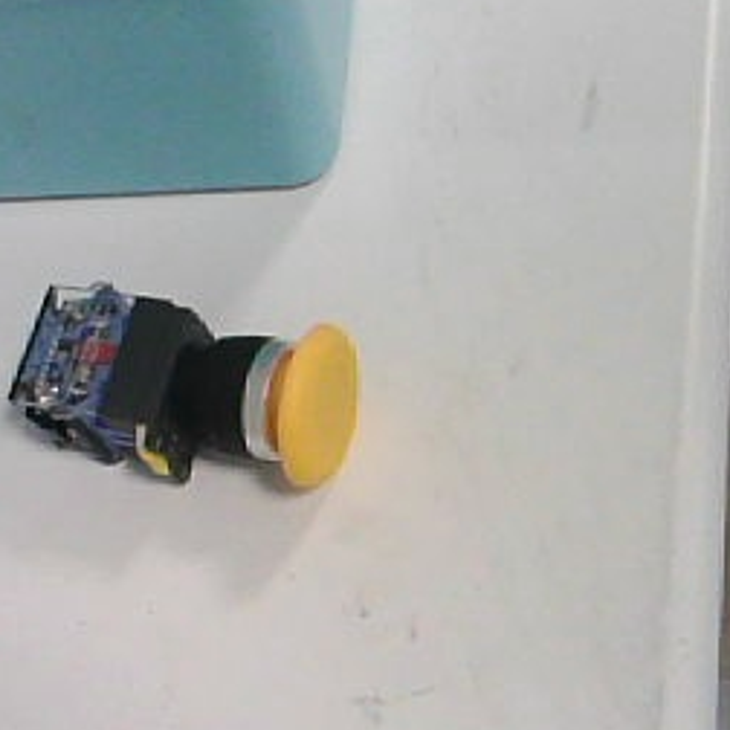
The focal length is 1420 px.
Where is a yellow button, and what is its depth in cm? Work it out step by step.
Pixel: (317, 380)
Opposite edges: (314, 328), (314, 485)
Apparent size = 485 - 328 = 157 px
Physical size ≈ 3.7 cm
Depth = focal length × physical size / apparent size = 1420 × 3.7 / 157 = 33.5 cm
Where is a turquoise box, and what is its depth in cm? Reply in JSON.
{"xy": [117, 39], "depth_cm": 31.7}
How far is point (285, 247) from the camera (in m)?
0.374
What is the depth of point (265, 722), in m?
0.335
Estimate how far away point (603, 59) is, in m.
0.375
